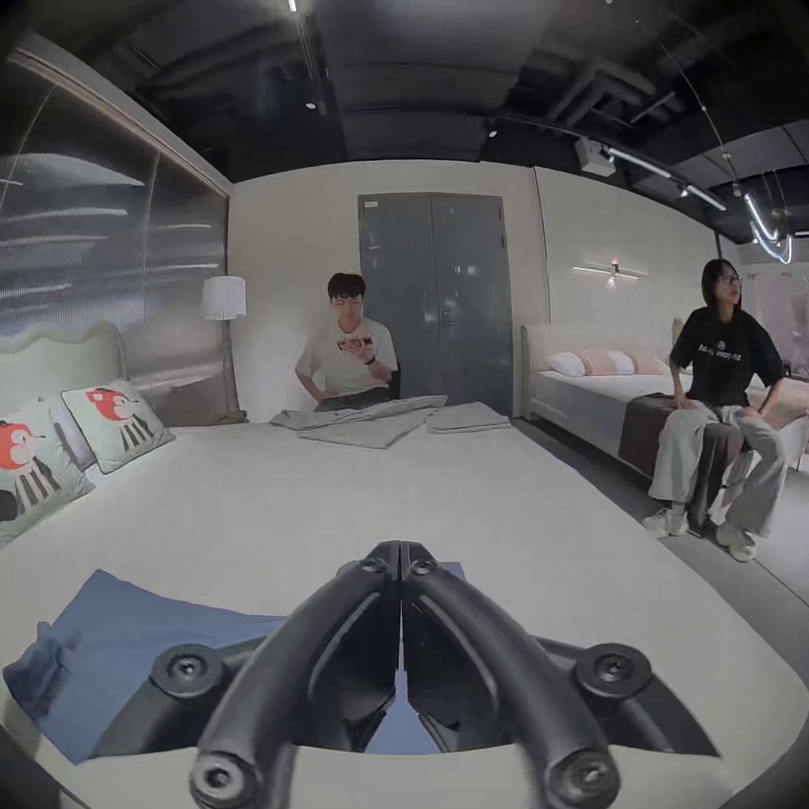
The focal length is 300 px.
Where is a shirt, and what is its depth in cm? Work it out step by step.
Pixel: (345, 375)
Endpoints: (335, 320), (352, 394)
Apparent span = sqrt((352 - 335)**2 + (394 - 320)**2) = 76 px
Physical span ~ 43.5 cm
Depth = focal length * physical span / apparent span = 300 * 43.5 / 76 = 171.7 cm
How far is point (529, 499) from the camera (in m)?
0.571
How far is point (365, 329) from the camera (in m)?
1.650
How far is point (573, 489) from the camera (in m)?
0.587
